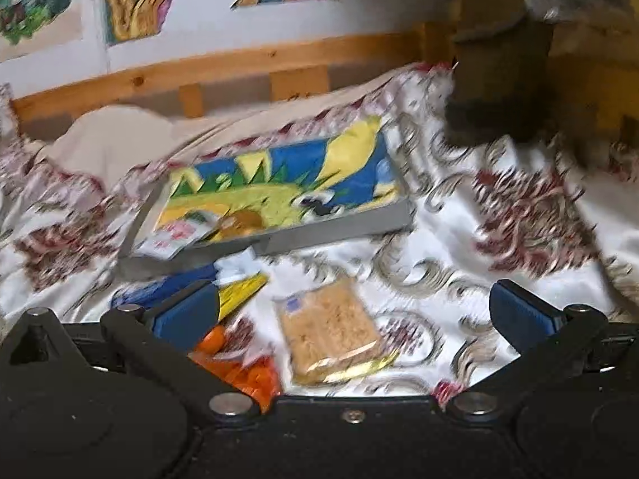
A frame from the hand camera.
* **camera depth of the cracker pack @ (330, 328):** 13.0 inches
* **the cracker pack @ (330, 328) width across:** 2.9 inches
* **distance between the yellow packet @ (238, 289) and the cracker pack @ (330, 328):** 3.8 inches
